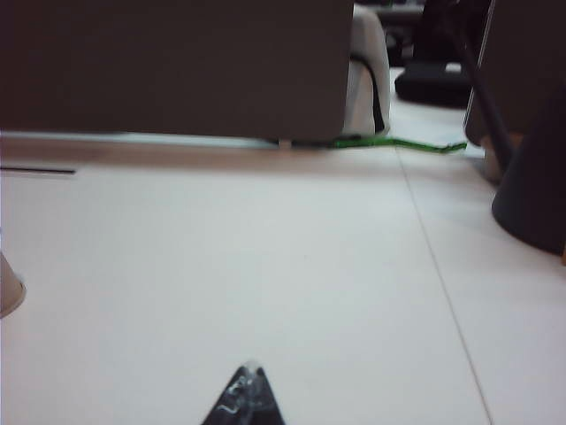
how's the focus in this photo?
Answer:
a bit soft and blurry
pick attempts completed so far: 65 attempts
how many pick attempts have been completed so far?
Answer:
65 attempts have been completed so far.
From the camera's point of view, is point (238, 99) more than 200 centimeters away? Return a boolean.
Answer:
False
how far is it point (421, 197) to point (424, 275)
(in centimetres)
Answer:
17.7 centimeters.
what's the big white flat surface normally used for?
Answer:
it's a tabletop, normally used for putting things on and working at.
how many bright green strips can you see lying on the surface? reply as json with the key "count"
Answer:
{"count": 1}
